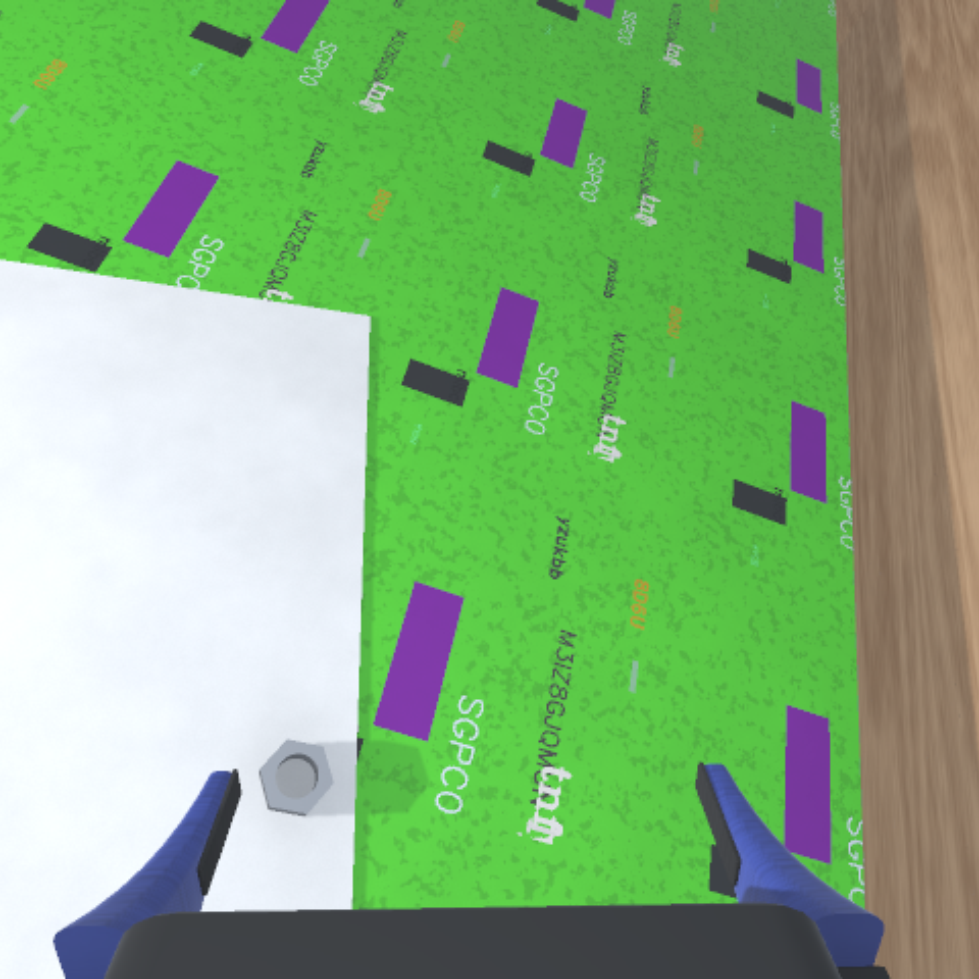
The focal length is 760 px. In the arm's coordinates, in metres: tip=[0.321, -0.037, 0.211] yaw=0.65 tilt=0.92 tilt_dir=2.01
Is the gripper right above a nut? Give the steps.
Nut: pixel (306, 755)
Going straight down, the gripper lands at: (340, 834)
Error right in the picture ≈ -0.017 m
Error up in the picture ≈ 0.028 m
Picture right, in the arm's axes = (cos(yaw), sin(yaw)) = (cos(0.65), sin(0.65)) = (0.796, 0.605)
Picture up, in the arm's axes = (-sin(yaw), cos(yaw)) = (-0.605, 0.796)
Move = error right × picture right + error up × picture up = -0.017 × (0.796, 0.605) + 0.028 × (-0.605, 0.796) = (-0.030, 0.012) m
Target = tip + move = (0.321, -0.037) + (-0.030, 0.012) = (0.291, -0.025) m
Length of the move = √((-0.030)² + 0.012²) = 0.032 m
Lined up (within 0.02 m)? 0.032 ≥ 0.02, so no
